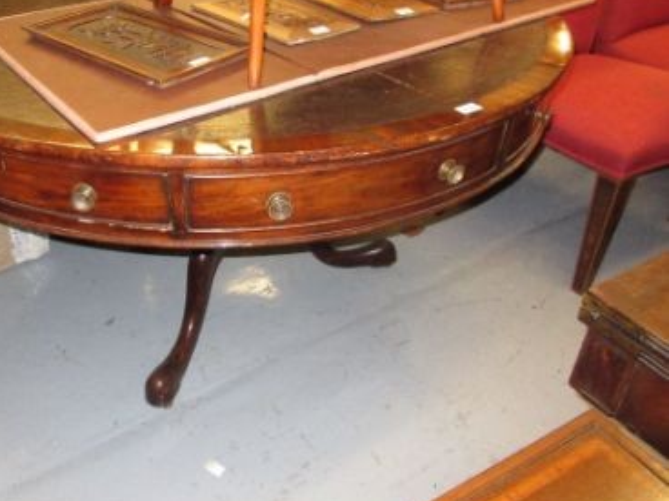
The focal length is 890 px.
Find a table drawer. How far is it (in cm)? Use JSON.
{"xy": [342, 187], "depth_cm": 152.5}
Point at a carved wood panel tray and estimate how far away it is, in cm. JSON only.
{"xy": [140, 42], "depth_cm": 169.3}
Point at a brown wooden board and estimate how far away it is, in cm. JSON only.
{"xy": [226, 84], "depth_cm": 158.9}
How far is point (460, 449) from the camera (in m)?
2.170
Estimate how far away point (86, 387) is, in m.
2.334
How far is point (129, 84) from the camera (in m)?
1.576
